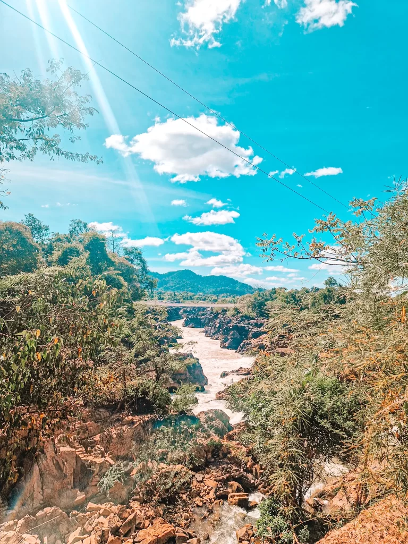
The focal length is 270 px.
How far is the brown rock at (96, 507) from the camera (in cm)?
530.9
